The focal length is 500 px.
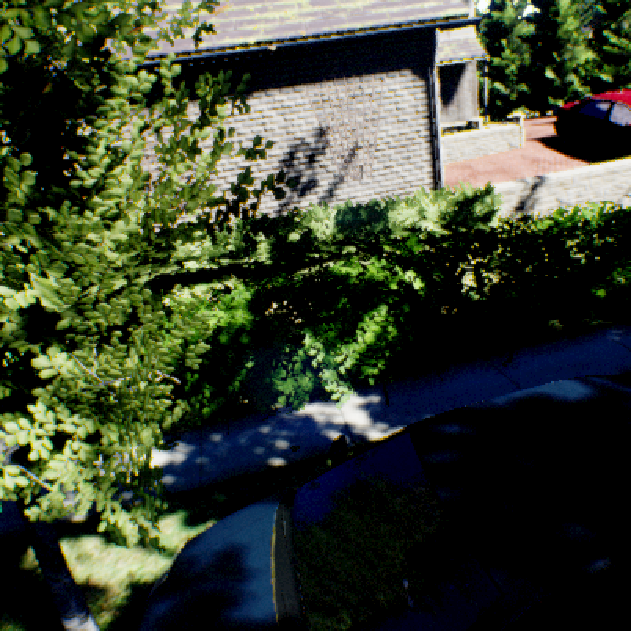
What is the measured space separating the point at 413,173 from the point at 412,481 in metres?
7.84

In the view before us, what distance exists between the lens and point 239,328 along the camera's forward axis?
20.3 feet

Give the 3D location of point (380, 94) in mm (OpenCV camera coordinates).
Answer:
(1238, -4165, 9141)

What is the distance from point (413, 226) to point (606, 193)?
483 centimetres

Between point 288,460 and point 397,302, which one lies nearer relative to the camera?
point 288,460

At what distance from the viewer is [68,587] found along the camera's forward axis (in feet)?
12.9

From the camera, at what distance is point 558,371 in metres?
6.55

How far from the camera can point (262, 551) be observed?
11.2 ft

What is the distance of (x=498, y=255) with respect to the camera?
9.01 m

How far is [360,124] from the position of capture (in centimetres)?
929

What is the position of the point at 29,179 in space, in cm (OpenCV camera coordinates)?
(-123, -59, 216)

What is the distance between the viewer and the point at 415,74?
914 cm

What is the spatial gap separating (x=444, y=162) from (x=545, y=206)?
5.07m

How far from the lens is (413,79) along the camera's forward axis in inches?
361

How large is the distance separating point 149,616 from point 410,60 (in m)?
9.21

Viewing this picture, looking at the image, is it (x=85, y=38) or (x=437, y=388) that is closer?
(x=85, y=38)

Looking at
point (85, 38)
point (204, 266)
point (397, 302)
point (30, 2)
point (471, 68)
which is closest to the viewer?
point (85, 38)

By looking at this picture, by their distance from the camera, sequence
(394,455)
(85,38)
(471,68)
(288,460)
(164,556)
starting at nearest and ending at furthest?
(85,38) → (394,455) → (164,556) → (288,460) → (471,68)

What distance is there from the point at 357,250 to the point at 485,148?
8093 mm

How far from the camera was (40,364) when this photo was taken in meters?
2.84

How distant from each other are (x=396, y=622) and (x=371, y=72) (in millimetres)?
8802

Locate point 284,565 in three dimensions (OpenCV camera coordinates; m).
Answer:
(-0.18, 1.55, 3.27)
